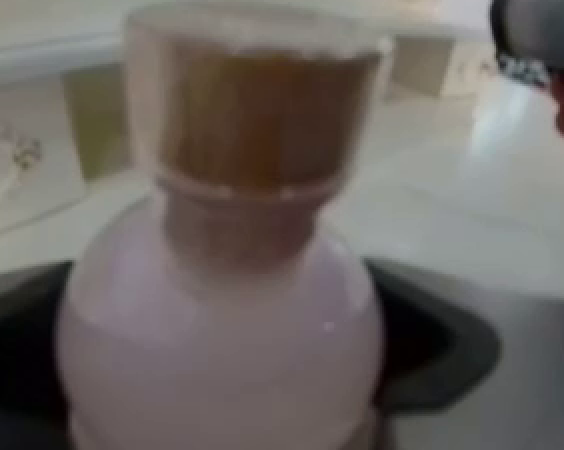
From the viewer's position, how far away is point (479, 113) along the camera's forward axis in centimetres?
33.9

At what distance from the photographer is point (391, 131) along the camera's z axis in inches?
10.66

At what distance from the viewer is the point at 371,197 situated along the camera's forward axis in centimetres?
20.0

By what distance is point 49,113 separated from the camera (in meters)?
0.097

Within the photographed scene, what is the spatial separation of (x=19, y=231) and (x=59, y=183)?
0.102 ft

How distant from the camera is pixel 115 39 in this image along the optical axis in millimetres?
88

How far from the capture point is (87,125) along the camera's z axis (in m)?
0.162

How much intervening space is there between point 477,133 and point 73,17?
0.393 m

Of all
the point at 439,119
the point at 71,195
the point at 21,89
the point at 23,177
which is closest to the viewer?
the point at 21,89

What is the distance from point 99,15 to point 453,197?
0.289m

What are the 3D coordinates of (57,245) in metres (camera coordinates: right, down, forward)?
(-0.100, 0.016, 0.118)

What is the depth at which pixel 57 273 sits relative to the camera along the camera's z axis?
0.269 ft

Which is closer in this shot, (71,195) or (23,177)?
(23,177)

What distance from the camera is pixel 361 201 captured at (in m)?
0.195

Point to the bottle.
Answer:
(223,355)

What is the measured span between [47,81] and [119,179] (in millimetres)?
77

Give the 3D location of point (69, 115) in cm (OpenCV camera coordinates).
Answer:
(-9.5, -4.4, 10.7)

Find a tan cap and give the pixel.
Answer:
(253, 103)

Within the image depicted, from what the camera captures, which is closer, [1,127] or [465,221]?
[1,127]
